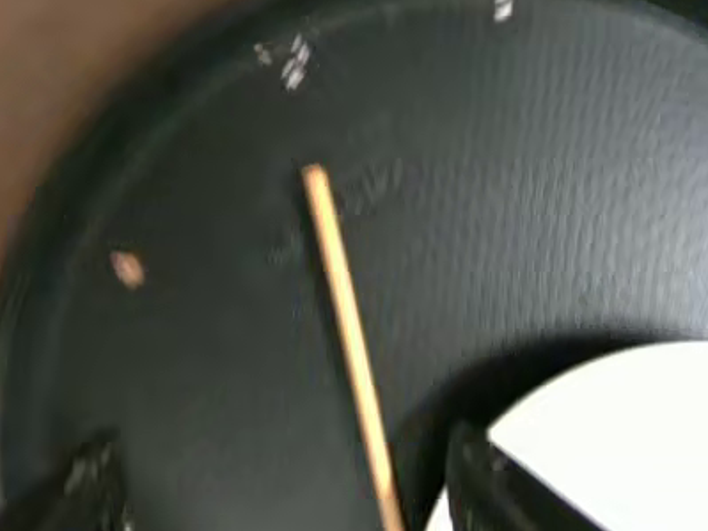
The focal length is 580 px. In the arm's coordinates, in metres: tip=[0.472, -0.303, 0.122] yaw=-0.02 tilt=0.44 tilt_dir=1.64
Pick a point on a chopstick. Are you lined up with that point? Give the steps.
Chopstick: pixel (354, 357)
Where the gripper would land: (303, 336)
Offset right in the picture ≈ 0.018 m
Offset up in the picture ≈ -0.007 m
Picture right, in the arm's axes = (cos(yaw), sin(yaw)) = (cos(-0.02), sin(-0.02)) = (1.000, -0.020)
Picture up, in the arm's axes = (-sin(yaw), cos(yaw)) = (0.020, 1.000)
Move = offset right × picture right + offset up × picture up = 0.018 × (1.000, -0.020) + (-0.007) × (0.020, 1.000) = (0.018, -0.007) m
Target = tip + move = (0.472, -0.303) + (0.018, -0.007) = (0.490, -0.310) m
Distance to move = √(0.018² + (-0.007)²) = 0.019 m
Lined up (within 0.02 m)? 0.019 < 0.02, so yes
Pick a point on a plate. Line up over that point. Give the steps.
Plate: pixel (682, 464)
Where the gripper would land: (303, 336)
Offset right in the picture ≈ 0.142 m
Offset up in the picture ≈ -0.046 m
Picture right, in the arm's axes = (cos(yaw), sin(yaw)) = (cos(-0.02), sin(-0.02)) = (1.000, -0.020)
Picture up, in the arm's axes = (-sin(yaw), cos(yaw)) = (0.020, 1.000)
Move = offset right × picture right + offset up × picture up = 0.142 × (1.000, -0.020) + (-0.046) × (0.020, 1.000) = (0.141, -0.049) m
Target = tip + move = (0.472, -0.303) + (0.141, -0.049) = (0.613, -0.352) m
Distance to move = √(0.141² + (-0.049)²) = 0.149 m
Already lined up (within 0.02 m)? 0.149 ≥ 0.02, so no
